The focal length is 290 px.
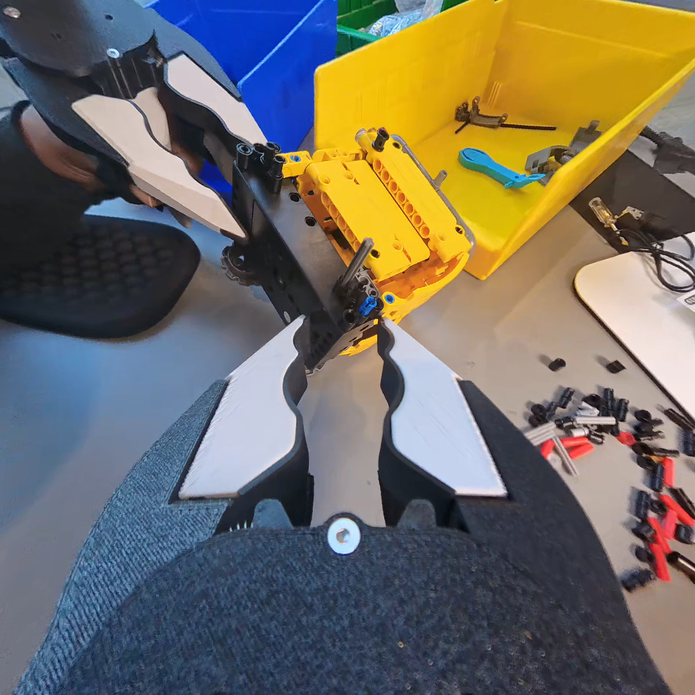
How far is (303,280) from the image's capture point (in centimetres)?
14.1

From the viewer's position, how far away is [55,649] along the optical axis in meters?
0.042

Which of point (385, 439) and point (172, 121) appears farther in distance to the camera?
point (172, 121)

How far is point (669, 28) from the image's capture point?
0.852 feet

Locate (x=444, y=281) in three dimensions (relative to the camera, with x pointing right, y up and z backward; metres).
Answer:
(0.054, 0.037, -0.163)

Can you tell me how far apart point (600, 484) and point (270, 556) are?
0.213 m

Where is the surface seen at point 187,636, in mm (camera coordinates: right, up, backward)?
(-22, -40, -41)

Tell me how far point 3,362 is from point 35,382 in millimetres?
41

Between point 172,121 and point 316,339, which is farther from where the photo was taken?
point 172,121

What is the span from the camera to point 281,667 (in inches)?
1.51

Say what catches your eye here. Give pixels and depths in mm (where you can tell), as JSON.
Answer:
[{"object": "blue bin", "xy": [270, 57], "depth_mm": 255}, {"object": "open yellow bin", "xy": [564, 93], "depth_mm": 332}, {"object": "dark mesh chair seat", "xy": [82, 270]}]

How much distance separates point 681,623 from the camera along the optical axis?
0.145 meters

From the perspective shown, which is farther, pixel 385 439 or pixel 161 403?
pixel 161 403

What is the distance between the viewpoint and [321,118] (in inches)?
10.28

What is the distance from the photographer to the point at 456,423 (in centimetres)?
7.9

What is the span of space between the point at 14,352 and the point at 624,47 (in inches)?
24.51

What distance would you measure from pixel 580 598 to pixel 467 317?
20.9 centimetres

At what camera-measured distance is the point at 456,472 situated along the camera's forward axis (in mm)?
67
